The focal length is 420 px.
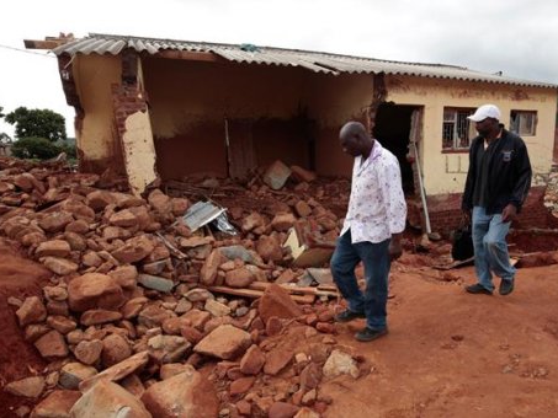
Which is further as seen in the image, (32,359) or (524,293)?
(524,293)

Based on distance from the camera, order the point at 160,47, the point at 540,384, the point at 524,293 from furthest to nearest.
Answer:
the point at 160,47, the point at 524,293, the point at 540,384

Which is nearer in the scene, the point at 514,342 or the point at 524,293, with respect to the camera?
the point at 514,342

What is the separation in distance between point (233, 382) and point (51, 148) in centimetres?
2160

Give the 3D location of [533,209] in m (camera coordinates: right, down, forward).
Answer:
(6.13, 0.01, 9.76)

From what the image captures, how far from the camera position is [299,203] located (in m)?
7.12

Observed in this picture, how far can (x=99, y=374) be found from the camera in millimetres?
3078

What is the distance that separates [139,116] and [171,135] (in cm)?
235

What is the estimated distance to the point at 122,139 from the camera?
621 centimetres

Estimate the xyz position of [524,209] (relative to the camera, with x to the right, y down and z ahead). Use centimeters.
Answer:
(582, 1, 965)

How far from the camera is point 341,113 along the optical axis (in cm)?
872

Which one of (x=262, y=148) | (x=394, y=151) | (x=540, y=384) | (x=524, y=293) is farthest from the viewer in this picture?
(x=394, y=151)

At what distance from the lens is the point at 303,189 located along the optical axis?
8189 mm

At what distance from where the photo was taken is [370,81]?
7866 millimetres

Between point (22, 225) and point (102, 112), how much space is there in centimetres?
277

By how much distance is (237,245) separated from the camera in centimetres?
547

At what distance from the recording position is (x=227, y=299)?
4495 millimetres

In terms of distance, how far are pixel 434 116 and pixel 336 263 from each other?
259 inches

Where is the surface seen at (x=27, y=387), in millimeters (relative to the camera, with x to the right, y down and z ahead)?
(-1711, 1225, 2987)

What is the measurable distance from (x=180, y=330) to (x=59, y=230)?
6.68 feet

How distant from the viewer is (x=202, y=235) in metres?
5.76

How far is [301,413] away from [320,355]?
1.89ft

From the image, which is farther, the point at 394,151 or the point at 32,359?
the point at 394,151
